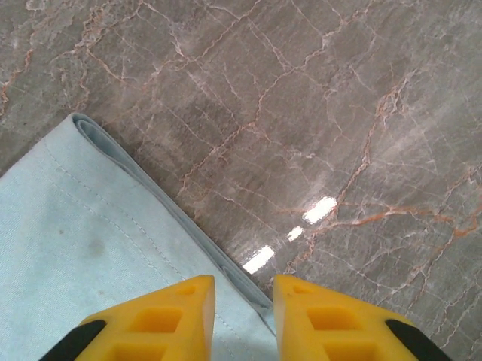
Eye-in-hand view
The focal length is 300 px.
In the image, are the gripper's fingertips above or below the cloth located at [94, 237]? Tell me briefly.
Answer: The gripper's fingertips appear below the cloth located at [94, 237] in the image.
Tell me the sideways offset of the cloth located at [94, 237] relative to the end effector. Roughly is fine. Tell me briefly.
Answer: Roughly 67 millimetres to the left.
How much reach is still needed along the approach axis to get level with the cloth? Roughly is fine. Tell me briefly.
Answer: 36 millimetres along the approach axis.
